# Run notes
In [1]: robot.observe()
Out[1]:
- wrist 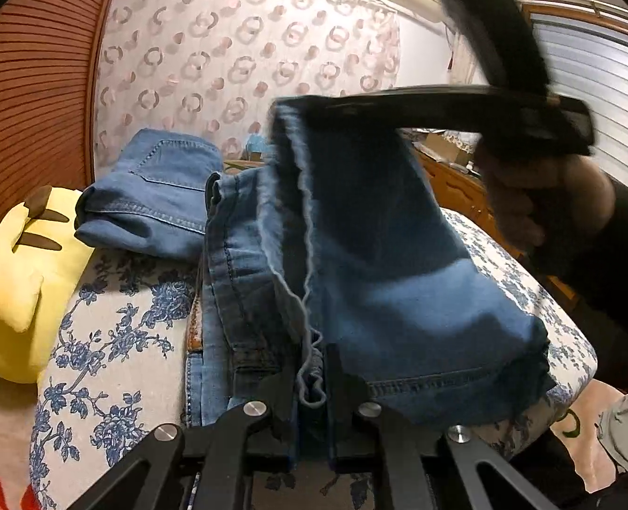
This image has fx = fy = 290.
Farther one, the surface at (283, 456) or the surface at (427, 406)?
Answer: The surface at (427, 406), by depth.
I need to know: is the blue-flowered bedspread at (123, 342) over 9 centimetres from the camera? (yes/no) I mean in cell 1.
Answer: yes
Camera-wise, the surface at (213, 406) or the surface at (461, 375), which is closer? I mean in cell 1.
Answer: the surface at (213, 406)
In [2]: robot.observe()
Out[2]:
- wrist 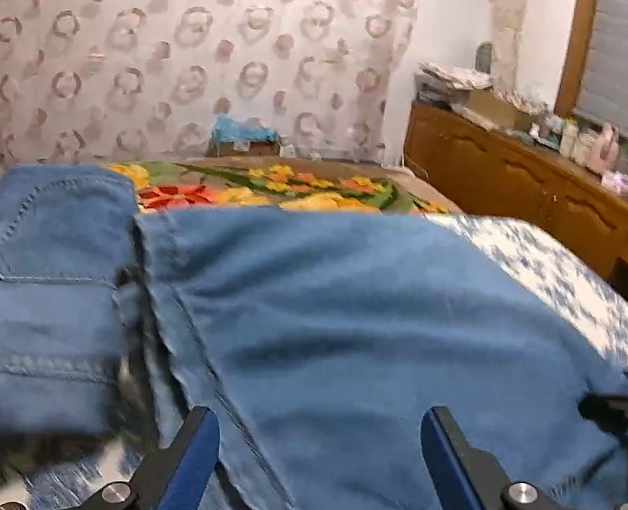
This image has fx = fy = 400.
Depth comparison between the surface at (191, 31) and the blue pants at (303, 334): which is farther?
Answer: My answer is the surface at (191, 31).
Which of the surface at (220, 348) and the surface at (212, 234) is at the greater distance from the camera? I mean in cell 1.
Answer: The surface at (212, 234).
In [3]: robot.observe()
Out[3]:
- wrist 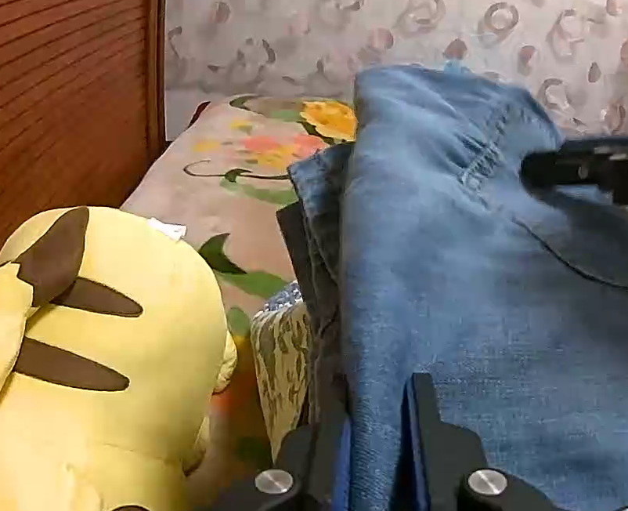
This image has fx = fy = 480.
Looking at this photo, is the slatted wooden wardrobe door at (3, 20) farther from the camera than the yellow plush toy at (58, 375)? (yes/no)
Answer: yes
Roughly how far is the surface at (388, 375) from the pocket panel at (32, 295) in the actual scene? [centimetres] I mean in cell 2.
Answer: Straight line: 21.0 centimetres.
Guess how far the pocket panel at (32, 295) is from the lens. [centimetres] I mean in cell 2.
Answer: Its depth is about 19.3 centimetres.
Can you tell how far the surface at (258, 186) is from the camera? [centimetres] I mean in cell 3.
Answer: 81.4 centimetres.
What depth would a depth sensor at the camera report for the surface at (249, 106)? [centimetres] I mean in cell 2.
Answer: Around 191.0 centimetres.
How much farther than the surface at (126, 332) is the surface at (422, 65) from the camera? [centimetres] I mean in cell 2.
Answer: Approximately 181.2 centimetres.
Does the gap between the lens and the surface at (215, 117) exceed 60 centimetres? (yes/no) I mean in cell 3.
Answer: yes
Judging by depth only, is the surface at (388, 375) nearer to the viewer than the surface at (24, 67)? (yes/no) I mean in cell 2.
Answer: yes
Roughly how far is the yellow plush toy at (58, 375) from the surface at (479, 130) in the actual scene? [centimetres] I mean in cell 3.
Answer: About 30.2 centimetres apart.
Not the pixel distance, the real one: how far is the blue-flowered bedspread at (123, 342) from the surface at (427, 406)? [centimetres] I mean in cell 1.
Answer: Around 19.1 centimetres, point to point.
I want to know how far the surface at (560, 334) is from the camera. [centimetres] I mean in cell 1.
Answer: I'd estimate 29.5 centimetres.
